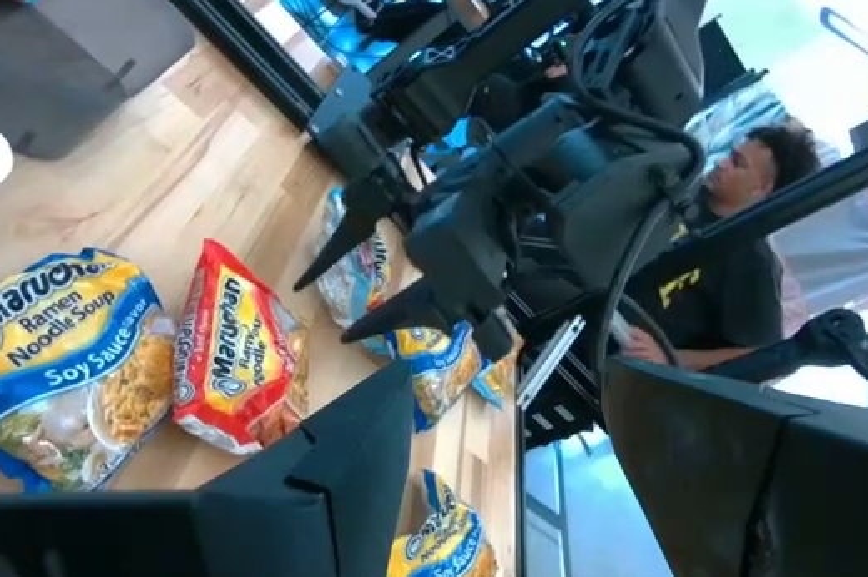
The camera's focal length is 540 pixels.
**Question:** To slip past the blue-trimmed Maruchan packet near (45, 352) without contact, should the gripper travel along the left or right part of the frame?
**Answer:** right

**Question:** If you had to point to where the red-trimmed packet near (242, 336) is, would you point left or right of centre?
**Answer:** left

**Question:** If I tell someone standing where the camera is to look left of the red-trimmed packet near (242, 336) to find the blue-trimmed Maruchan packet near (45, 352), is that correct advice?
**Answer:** yes

